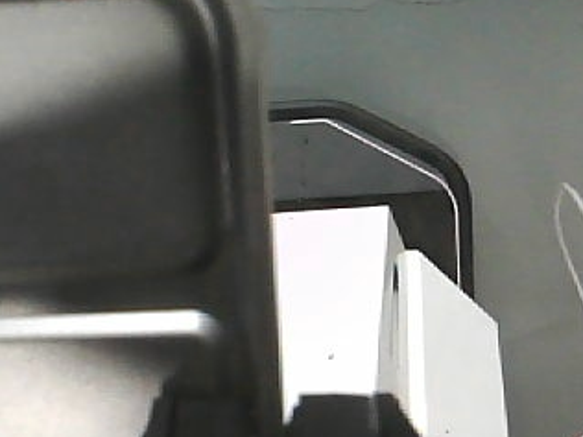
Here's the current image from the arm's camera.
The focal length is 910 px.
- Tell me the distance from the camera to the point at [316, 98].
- approx. 115.3 cm
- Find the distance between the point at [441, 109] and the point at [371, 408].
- approx. 89.3 cm
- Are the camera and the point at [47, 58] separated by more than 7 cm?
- yes
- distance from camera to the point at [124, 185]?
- approx. 13.2 cm
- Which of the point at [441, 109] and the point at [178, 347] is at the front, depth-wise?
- the point at [178, 347]
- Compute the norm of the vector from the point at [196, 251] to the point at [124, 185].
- approx. 1.4 cm
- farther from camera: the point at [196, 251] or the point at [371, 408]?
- the point at [196, 251]
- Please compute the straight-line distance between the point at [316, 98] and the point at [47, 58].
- approx. 103.8 cm
